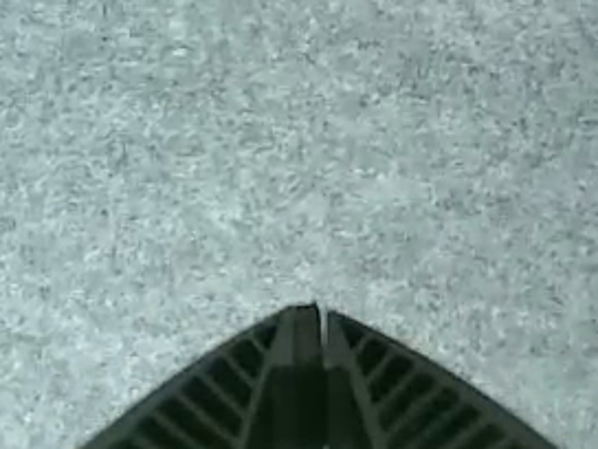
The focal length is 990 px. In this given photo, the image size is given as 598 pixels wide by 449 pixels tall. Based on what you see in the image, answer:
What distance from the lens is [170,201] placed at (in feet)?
0.974

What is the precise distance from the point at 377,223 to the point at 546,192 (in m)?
0.049

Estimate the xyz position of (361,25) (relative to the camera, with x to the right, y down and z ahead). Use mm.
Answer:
(18, -57, 280)

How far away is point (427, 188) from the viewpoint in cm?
27.8

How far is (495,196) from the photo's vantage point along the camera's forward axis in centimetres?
27.4

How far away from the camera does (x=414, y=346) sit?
283mm

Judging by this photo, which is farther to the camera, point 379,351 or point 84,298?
point 84,298

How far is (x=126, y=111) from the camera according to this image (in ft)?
0.979

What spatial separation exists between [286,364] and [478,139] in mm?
165

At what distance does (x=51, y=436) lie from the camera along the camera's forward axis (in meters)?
0.310

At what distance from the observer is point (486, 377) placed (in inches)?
10.94

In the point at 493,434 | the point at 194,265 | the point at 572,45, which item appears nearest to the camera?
the point at 493,434

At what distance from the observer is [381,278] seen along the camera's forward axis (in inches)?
11.15

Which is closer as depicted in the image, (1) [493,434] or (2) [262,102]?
(1) [493,434]

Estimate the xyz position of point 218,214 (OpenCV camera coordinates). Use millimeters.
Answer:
(-23, -3, 294)

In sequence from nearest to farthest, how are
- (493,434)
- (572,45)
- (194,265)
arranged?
(493,434), (572,45), (194,265)

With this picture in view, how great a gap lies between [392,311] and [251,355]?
16.0 centimetres

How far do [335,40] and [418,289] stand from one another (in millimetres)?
75

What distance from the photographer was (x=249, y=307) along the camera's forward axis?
293 millimetres

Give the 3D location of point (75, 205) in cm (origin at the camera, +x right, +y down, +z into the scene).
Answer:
(-6.7, -0.6, 30.4)

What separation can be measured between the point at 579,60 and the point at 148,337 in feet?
0.488

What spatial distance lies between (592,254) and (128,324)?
5.39 inches

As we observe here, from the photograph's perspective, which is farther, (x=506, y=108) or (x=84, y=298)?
(x=84, y=298)
